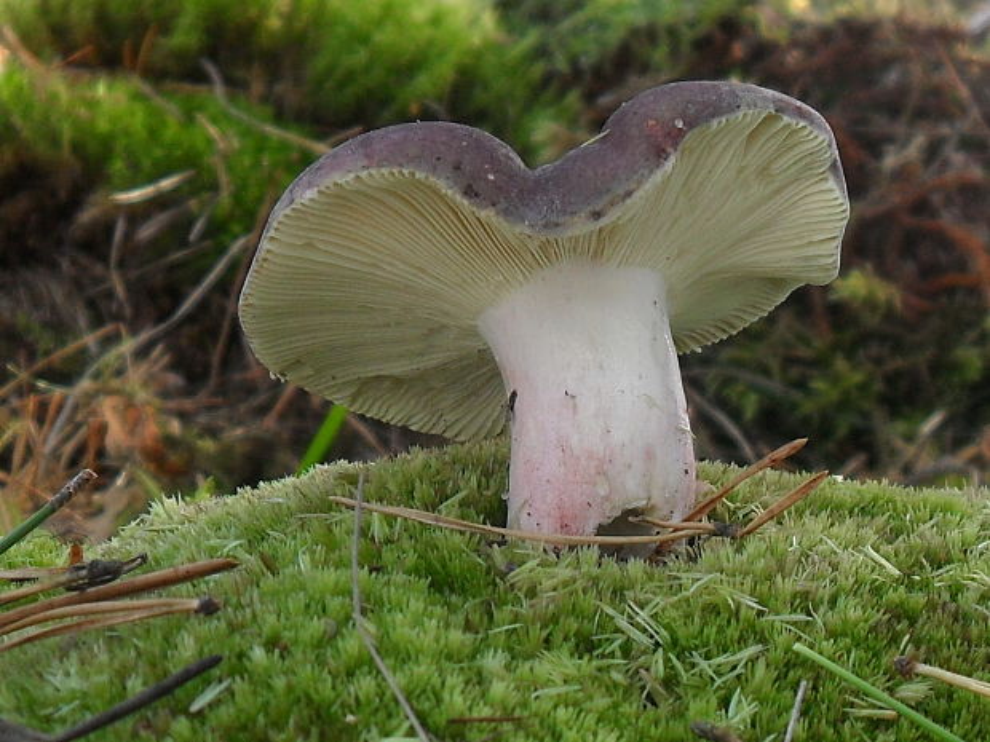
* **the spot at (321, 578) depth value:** 16.5 centimetres
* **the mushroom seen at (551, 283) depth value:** 19.6 centimetres
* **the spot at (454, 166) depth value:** 17.5 centimetres
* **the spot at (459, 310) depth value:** 20.8 centimetres
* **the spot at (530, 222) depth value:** 17.6 centimetres
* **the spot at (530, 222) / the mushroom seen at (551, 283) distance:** 2.2 centimetres
